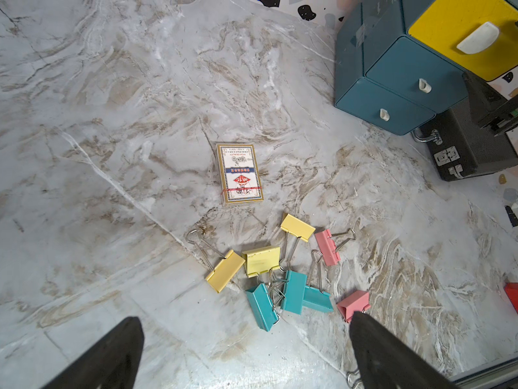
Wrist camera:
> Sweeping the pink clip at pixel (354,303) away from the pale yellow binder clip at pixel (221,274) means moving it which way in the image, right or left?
Right.
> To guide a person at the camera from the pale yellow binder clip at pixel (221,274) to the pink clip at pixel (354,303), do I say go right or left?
Right.
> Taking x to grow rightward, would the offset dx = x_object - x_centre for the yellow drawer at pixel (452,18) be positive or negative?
Positive.
